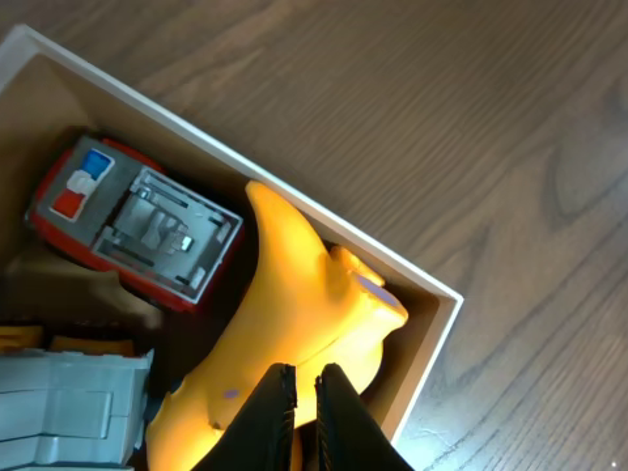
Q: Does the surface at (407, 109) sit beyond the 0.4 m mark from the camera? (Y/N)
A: N
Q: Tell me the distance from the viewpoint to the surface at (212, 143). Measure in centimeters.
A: about 14.7 cm
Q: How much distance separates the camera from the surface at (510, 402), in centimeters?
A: about 26.8 cm
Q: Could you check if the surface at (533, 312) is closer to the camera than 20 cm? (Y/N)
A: N
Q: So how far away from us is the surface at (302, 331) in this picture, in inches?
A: about 5.9 in
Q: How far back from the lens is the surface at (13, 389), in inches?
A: about 5.8 in
